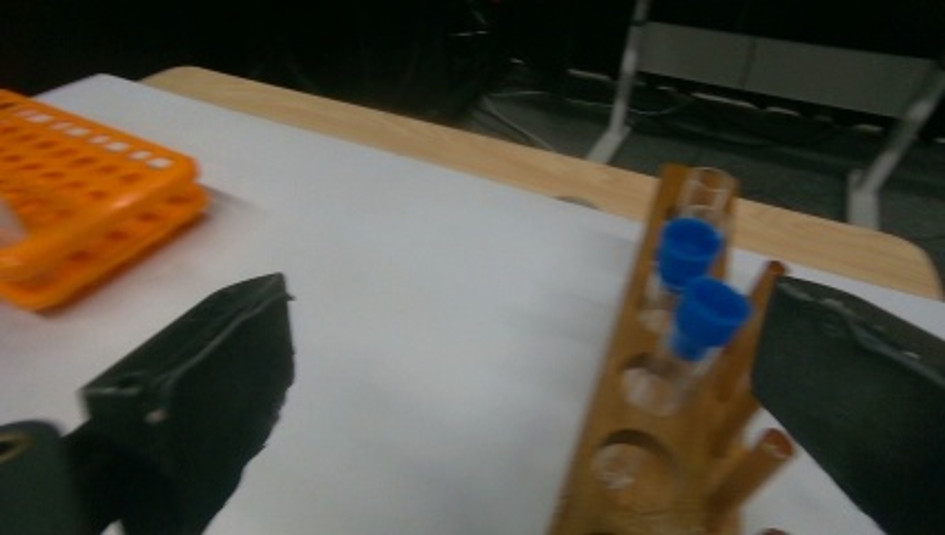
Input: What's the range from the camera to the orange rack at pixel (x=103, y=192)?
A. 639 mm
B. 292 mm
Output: B
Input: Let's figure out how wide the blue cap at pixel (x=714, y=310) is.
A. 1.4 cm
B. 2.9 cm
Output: A
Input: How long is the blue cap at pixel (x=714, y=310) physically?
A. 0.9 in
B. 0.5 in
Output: A
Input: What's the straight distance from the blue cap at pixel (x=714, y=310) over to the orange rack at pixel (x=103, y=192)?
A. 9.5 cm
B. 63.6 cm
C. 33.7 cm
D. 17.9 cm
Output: C
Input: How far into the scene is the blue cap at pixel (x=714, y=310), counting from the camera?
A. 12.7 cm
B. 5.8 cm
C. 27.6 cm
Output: A
